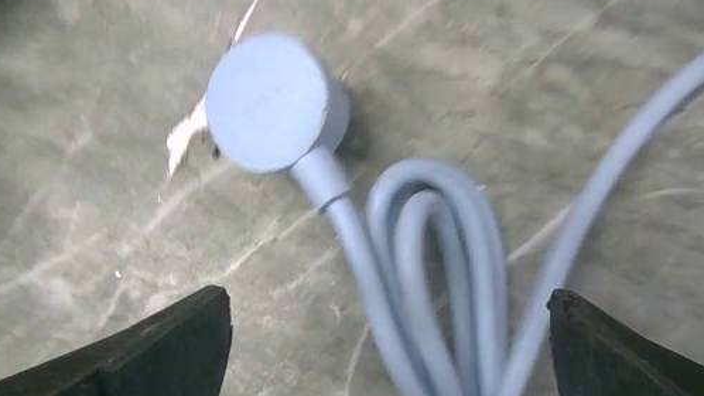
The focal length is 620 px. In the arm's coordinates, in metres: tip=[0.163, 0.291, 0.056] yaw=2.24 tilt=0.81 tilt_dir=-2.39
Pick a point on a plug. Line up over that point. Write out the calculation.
Plug: pixel (277, 102)
Going straight down, the gripper lands at: (394, 290)
Offset right in the image ≈ -0.031 m
Offset up in the image ≈ 0.050 m
Image right, in the arm's axes = (cos(yaw), sin(yaw)) = (cos(2.24), sin(2.24)) = (-0.620, 0.784)
Image up, in the arm's axes = (-sin(yaw), cos(yaw)) = (-0.784, -0.620)
Move = offset right × image right + offset up × image up = -0.031 × (-0.620, 0.784) + 0.050 × (-0.784, -0.620) = (-0.020, -0.055) m
Goal = tip + move = (0.163, 0.291) + (-0.020, -0.055) = (0.143, 0.236) m
Distance to move = √((-0.020)² + (-0.055)²) = 0.059 m
Already lined up (within 0.02 m)? 0.059 ≥ 0.02, so no
